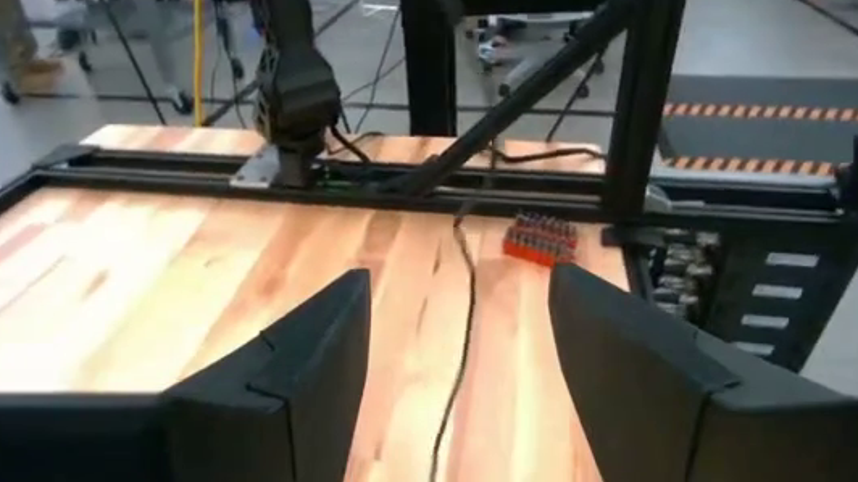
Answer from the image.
Does the small red ribbed block at column 541, row 239 lie closer than 10 inches to the tips of the claw? Write 1 for yes and 0 for no. 0
